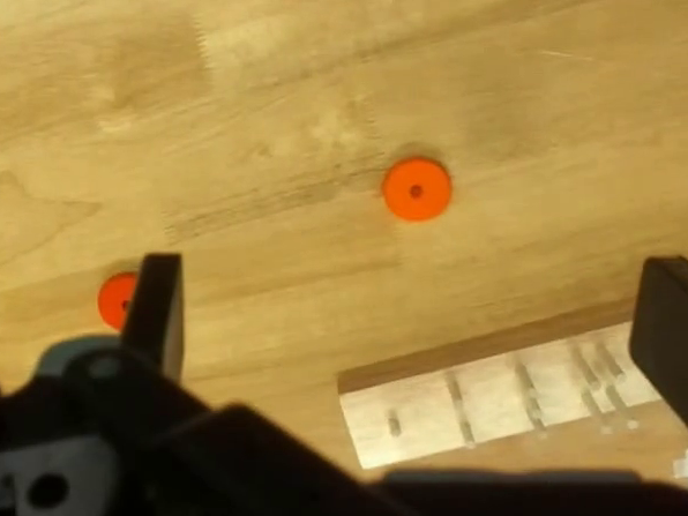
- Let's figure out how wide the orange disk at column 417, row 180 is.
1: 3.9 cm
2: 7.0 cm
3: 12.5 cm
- 1: 3.9 cm
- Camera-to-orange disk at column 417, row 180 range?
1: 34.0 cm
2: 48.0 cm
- 2: 48.0 cm
